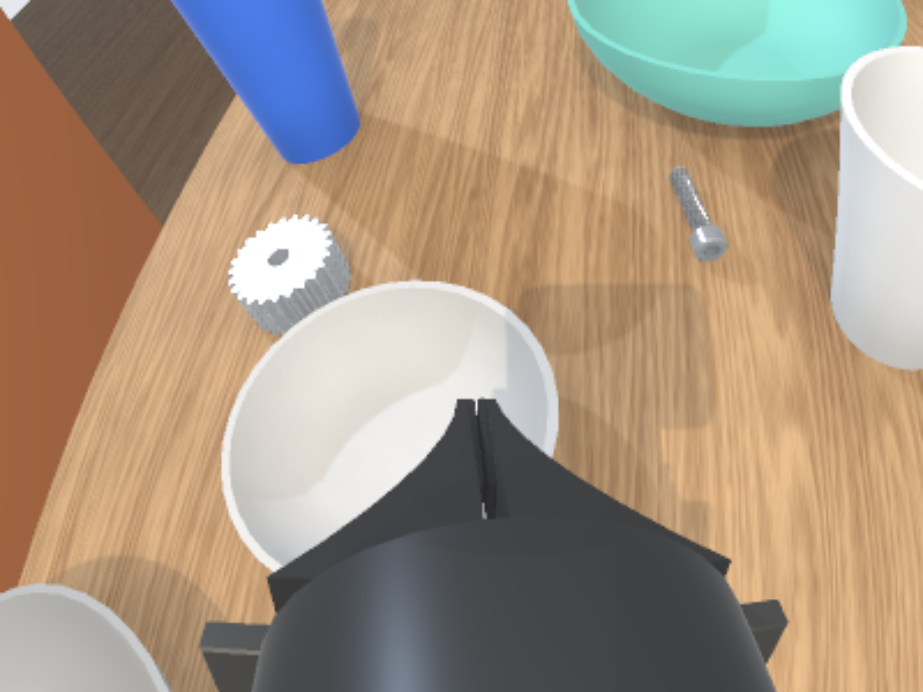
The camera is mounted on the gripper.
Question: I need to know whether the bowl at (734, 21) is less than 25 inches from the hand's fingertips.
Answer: yes

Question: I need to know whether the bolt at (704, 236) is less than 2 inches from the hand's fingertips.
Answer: no

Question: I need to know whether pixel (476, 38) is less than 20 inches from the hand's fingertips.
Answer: yes

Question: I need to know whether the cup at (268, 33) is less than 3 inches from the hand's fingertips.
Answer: no

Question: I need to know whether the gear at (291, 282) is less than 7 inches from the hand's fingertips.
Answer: yes

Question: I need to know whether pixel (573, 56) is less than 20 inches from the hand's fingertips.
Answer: yes

